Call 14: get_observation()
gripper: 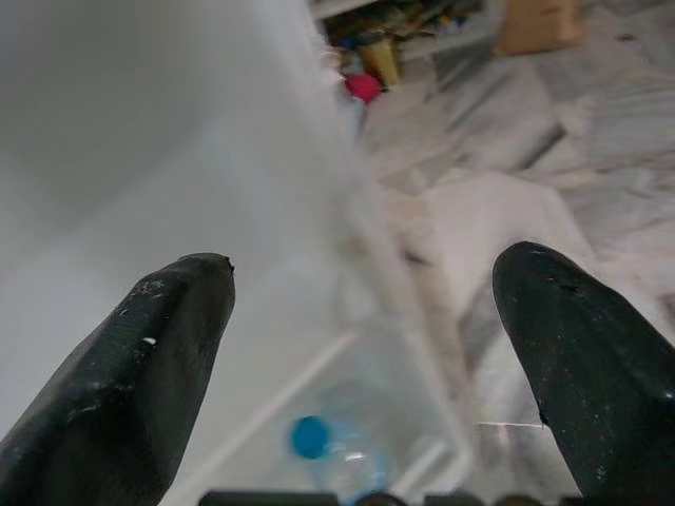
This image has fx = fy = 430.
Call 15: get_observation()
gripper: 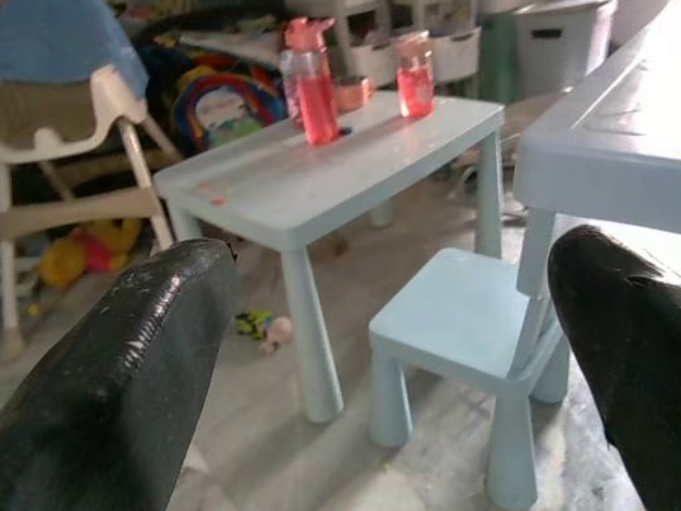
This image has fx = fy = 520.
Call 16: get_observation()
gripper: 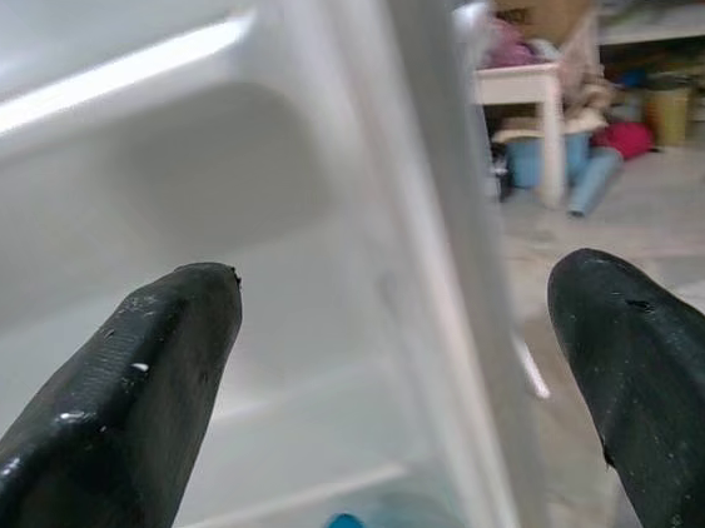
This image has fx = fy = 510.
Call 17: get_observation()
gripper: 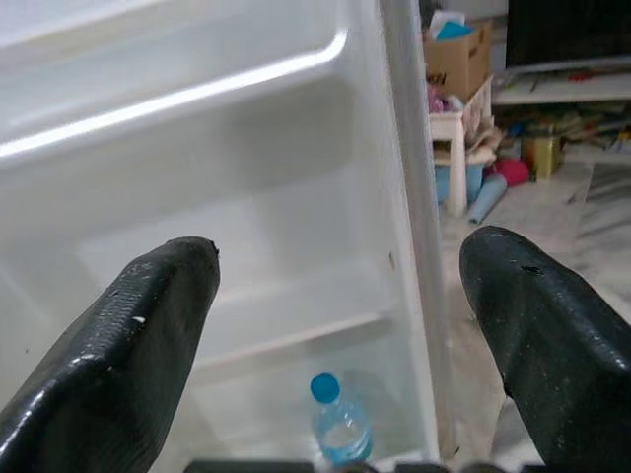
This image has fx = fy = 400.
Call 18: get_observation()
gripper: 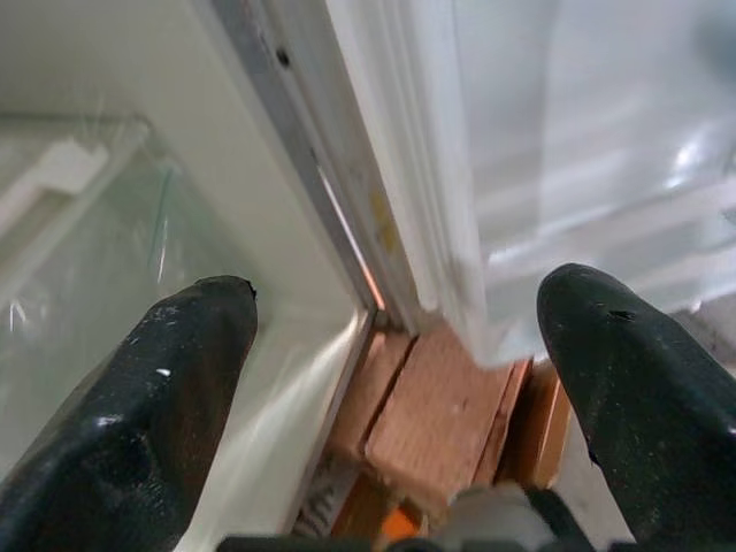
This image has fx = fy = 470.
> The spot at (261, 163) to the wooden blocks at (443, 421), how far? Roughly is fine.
0.28 m
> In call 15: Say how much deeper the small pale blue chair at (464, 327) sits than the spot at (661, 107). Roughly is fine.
0.51 m
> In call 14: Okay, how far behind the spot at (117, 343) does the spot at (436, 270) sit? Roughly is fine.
0.95 m
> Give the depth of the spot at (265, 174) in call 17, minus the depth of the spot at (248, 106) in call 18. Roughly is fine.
0.07 m
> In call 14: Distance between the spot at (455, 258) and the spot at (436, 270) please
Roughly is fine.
0.05 m
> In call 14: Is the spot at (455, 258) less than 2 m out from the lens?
yes
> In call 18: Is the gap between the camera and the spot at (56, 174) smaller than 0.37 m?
yes
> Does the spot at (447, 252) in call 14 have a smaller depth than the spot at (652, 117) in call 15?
no
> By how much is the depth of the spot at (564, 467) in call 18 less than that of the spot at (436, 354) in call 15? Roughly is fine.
0.26 m
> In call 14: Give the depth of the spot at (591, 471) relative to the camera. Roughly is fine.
0.07 m
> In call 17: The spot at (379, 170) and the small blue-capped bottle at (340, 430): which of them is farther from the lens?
the small blue-capped bottle at (340, 430)
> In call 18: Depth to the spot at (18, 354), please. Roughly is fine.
0.26 m
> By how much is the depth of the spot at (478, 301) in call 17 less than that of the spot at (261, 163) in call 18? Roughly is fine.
0.20 m
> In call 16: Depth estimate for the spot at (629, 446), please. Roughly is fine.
0.08 m
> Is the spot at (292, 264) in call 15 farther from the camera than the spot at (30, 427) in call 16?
yes
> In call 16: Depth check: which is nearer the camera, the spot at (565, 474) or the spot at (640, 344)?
the spot at (640, 344)
